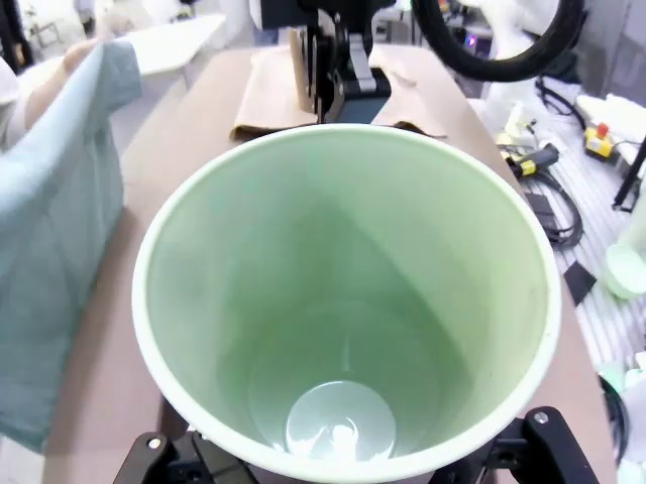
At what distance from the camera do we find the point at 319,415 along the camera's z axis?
6.86 inches

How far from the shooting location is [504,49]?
0.729 metres

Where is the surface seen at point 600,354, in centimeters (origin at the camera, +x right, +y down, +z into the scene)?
(45.5, 17.5, 46.3)

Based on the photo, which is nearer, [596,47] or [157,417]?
[157,417]

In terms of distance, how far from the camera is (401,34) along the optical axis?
222.9 cm

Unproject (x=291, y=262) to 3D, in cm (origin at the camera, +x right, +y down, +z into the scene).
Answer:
(-1.2, 0.6, 14.2)

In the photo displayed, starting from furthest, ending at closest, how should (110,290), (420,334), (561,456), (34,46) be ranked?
(34,46) > (110,290) > (420,334) > (561,456)

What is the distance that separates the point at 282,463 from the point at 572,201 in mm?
865

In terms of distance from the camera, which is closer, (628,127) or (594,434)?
(594,434)

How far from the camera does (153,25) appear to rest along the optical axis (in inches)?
129.58

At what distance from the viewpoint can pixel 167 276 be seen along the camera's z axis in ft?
0.297

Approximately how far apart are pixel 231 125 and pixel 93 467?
0.566m

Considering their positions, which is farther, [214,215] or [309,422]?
[309,422]

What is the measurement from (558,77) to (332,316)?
250.1cm

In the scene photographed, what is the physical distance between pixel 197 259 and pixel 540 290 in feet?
0.309

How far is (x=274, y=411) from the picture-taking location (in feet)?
0.539

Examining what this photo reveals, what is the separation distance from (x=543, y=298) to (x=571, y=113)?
130.6 cm

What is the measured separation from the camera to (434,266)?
0.414 feet

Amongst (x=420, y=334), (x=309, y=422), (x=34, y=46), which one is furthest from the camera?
(x=34, y=46)

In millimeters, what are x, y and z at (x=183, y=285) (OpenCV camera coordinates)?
(-40, 11, 99)

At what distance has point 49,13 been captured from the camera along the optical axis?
3.475 metres

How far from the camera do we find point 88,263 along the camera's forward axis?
38.4 cm

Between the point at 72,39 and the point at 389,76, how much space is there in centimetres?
600.4
